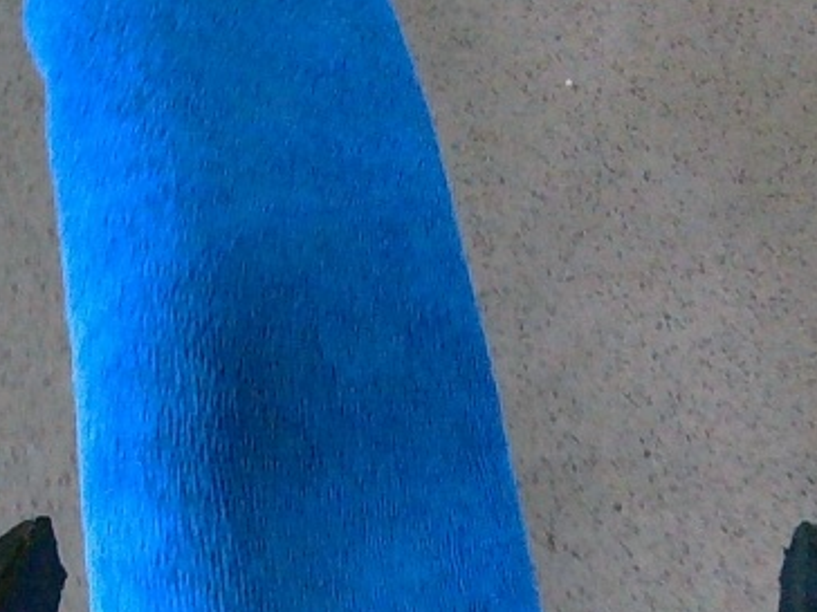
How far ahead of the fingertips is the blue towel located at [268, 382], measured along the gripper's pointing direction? Approximately 0.092 metres.
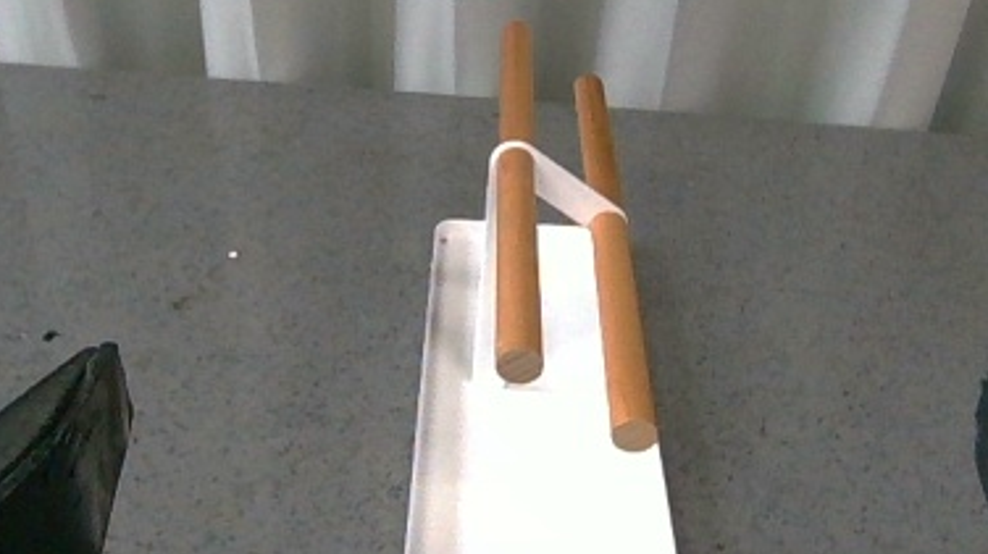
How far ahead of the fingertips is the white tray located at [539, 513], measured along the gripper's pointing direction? Approximately 0.221 metres.
